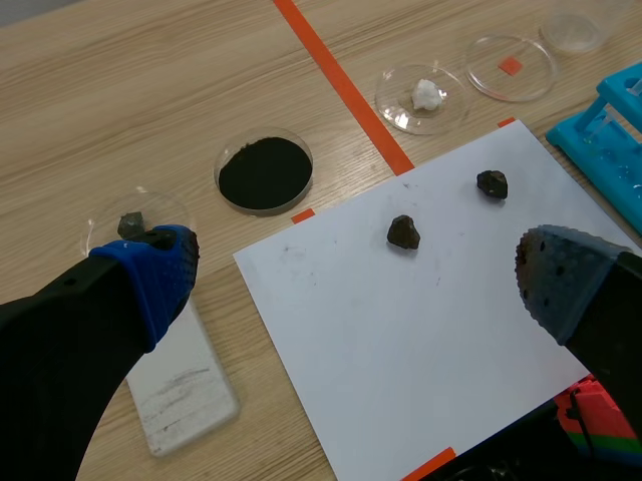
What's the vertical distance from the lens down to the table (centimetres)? It's 30.1 centimeters up.
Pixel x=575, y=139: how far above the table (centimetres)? Its height is 1.8 centimeters.
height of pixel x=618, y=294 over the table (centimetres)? Its height is 22.6 centimeters.
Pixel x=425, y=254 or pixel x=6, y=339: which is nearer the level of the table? It's pixel x=425, y=254.
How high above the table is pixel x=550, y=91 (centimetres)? Its height is 0.0 centimeters.
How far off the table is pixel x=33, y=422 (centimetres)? Its height is 23.5 centimeters.
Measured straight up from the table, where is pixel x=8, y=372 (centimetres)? Its height is 24.3 centimeters.
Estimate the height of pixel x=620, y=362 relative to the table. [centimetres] It's 22.0 centimeters up.
